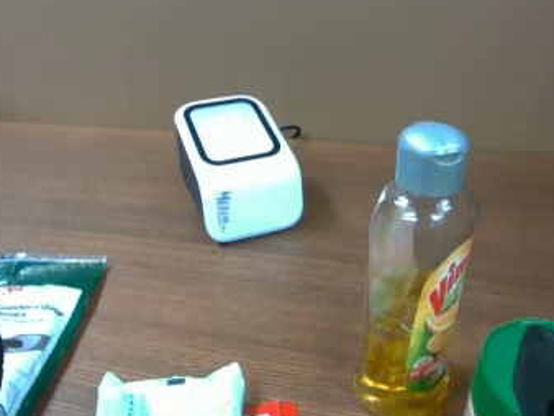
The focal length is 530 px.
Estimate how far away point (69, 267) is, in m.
0.414
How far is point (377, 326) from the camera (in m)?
0.273
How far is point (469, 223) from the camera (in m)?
0.244
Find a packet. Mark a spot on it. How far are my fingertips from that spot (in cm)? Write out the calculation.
Where the fingertips would meet: pixel (257, 351), depth ≈ 9.5 cm
Packet: pixel (163, 413), depth ≈ 27.1 cm
Ahead = object depth − fingertip depth = 27.1 − 9.5 = 17.6 cm
Right of the fingertips ≈ -4.9 cm
Down from the fingertips ≈ 9.7 cm
Straight-line distance = √(ahead² + right² + down²) = √(17.6² + (-4.9)² + 9.7²) = 20.7 cm
